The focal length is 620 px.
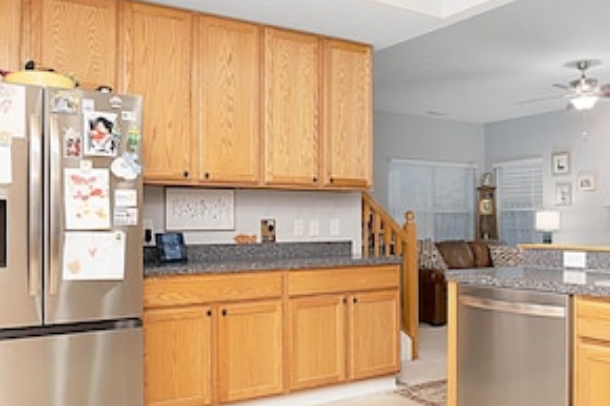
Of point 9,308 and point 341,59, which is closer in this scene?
point 9,308

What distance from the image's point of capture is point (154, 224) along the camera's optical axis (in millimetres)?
4035

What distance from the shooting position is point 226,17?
3978mm

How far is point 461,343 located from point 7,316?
2.10 meters

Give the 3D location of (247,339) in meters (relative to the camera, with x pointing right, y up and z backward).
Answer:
(-0.34, -0.81, -3.69)

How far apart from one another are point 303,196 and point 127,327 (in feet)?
6.13

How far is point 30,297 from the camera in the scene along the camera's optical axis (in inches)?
112

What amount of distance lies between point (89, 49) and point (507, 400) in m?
2.84

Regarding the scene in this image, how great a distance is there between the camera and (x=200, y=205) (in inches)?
165

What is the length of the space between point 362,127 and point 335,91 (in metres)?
0.34

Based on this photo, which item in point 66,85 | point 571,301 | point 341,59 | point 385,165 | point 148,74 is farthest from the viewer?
point 385,165

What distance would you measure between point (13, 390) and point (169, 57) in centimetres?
201

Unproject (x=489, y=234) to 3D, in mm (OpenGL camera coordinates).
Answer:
(2765, -476, -9223)

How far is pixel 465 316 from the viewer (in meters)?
2.94

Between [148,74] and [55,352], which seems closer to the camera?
[55,352]

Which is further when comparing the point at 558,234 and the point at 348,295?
the point at 558,234

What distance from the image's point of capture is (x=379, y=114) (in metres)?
8.42

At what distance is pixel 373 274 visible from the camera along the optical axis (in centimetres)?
422

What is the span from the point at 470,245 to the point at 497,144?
2.19 metres

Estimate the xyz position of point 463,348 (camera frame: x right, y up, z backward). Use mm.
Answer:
(769, -702, -2967)

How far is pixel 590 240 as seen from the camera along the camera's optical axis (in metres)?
8.11

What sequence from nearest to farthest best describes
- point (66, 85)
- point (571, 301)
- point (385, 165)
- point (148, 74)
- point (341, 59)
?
1. point (571, 301)
2. point (66, 85)
3. point (148, 74)
4. point (341, 59)
5. point (385, 165)

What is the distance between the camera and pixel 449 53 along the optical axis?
568 cm
